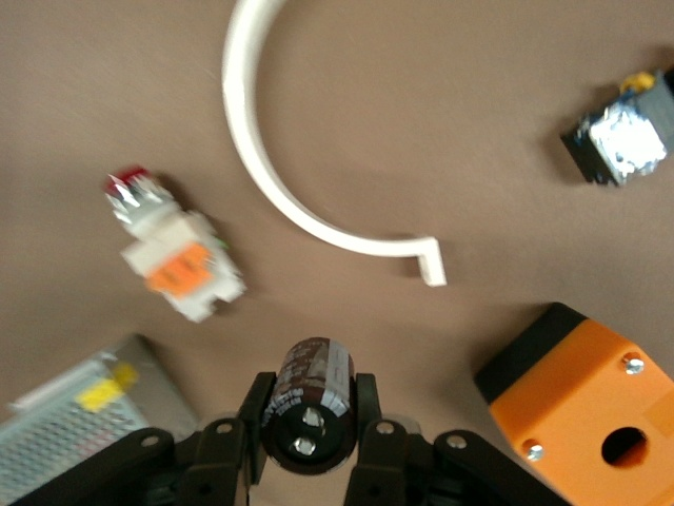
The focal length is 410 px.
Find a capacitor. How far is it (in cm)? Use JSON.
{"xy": [310, 413], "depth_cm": 12.5}
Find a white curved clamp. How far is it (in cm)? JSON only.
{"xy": [254, 16], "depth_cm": 18.5}
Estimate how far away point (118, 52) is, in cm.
21.0
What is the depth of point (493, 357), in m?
0.237
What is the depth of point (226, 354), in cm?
24.1
